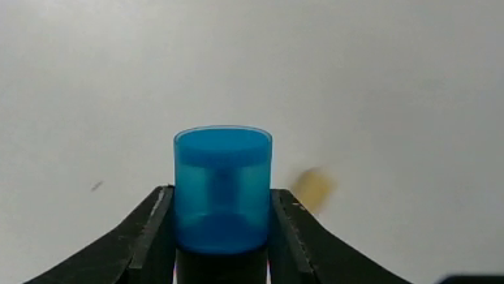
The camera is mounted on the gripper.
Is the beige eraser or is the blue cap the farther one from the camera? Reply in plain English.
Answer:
the beige eraser
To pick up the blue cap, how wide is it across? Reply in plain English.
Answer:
Around 2.5 centimetres, I'd say.
